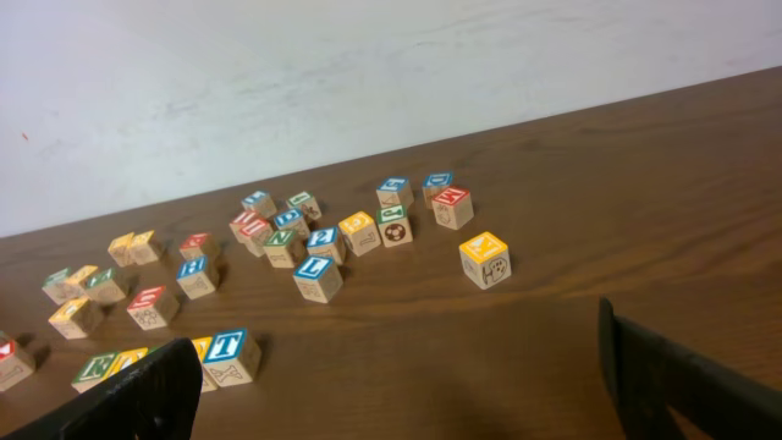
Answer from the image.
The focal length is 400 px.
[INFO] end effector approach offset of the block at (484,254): 0.204 metres
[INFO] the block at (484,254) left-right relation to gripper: Right
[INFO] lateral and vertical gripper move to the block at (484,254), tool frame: Right 0.076 metres / down 0.086 metres
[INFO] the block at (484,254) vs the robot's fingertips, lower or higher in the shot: Higher
